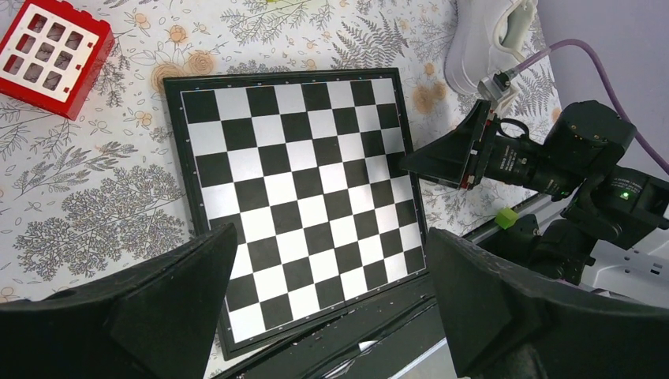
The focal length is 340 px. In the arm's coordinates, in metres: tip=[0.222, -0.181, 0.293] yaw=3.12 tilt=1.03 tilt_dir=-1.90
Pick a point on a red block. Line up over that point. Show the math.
Red block: pixel (57, 43)
Spot straight below the gripper: (225, 226)
Error right in the picture ≈ -0.161 m
Error up in the picture ≈ 0.167 m
Picture right, in the arm's axes = (cos(yaw), sin(yaw)) = (cos(3.12), sin(3.12)) = (-1.000, 0.022)
Picture up, in the arm's axes = (-sin(yaw), cos(yaw)) = (-0.022, -1.000)
Move = error right × picture right + error up × picture up = -0.161 × (-1.000, 0.022) + 0.167 × (-0.022, -1.000) = (0.157, -0.171) m
Target = tip + move = (0.222, -0.181) + (0.157, -0.171) = (0.379, -0.352) m
Distance to move = √(0.157² + (-0.171)²) = 0.232 m
Already lined up (within 0.02 m)? 0.232 ≥ 0.02, so no
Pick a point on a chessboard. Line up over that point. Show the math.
Chessboard: pixel (293, 140)
Spot straight below the gripper: (225, 226)
Error right in the picture ≈ 0.080 m
Error up in the picture ≈ 0.109 m
Picture right, in the arm's axes = (cos(yaw), sin(yaw)) = (cos(3.12), sin(3.12)) = (-1.000, 0.022)
Picture up, in the arm's axes = (-sin(yaw), cos(yaw)) = (-0.022, -1.000)
Move = error right × picture right + error up × picture up = 0.080 × (-1.000, 0.022) + 0.109 × (-0.022, -1.000) = (-0.082, -0.107) m
Target = tip + move = (0.222, -0.181) + (-0.082, -0.107) = (0.140, -0.288) m
Distance to move = √((-0.082)² + (-0.107)²) = 0.135 m
Already lined up (within 0.02 m)? 0.135 ≥ 0.02, so no
